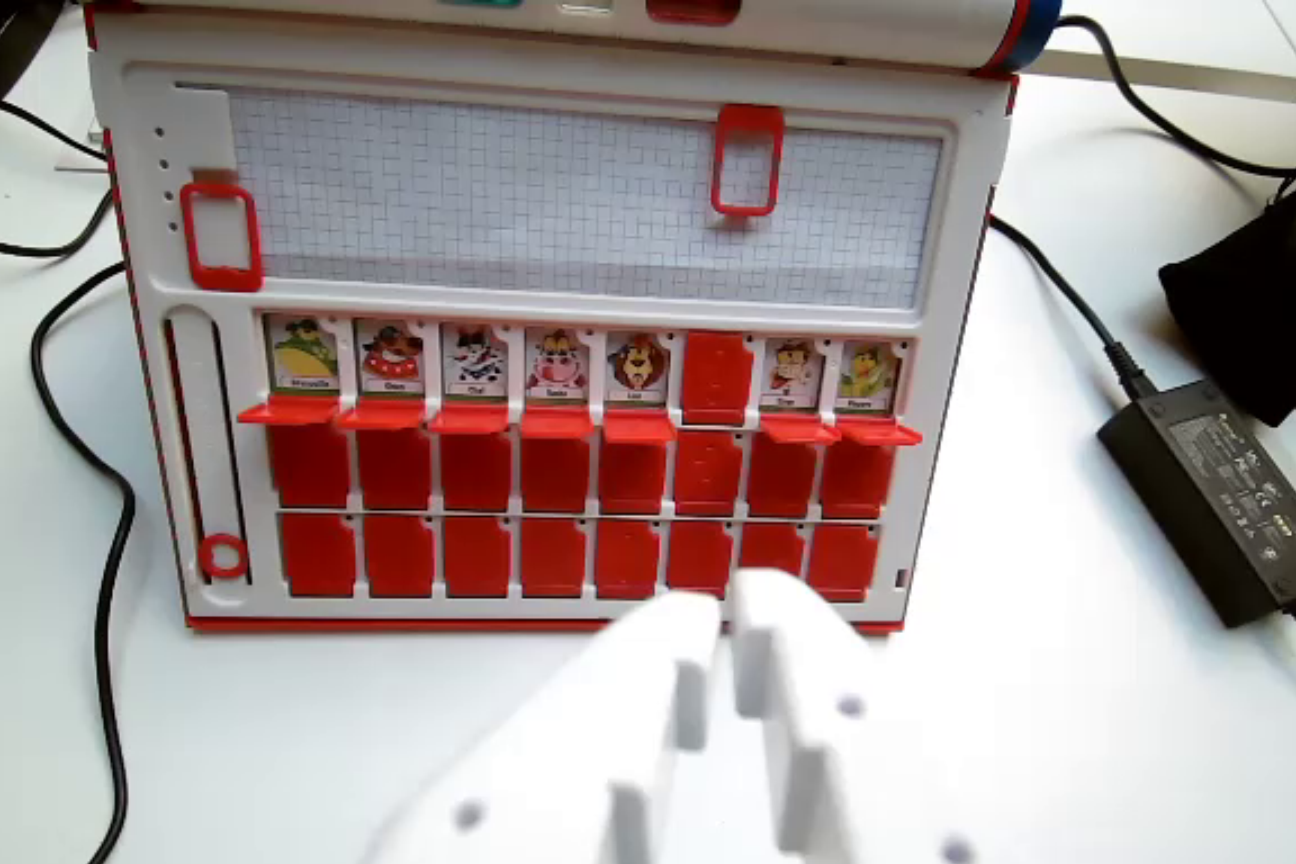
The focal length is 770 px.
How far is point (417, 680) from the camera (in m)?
0.33
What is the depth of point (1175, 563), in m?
0.39
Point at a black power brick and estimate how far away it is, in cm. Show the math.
Position in the image: (1186, 451)
Edges: (1151, 394), (1291, 601)
Apparent size = sqrt((1291 - 1151)**2 + (601 - 394)**2) = 250 px
Actual size ~ 11.5 cm
Depth = focal length * actual size / apparent size = 770 * 11.5 / 250 = 35.4 cm
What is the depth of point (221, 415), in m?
0.29
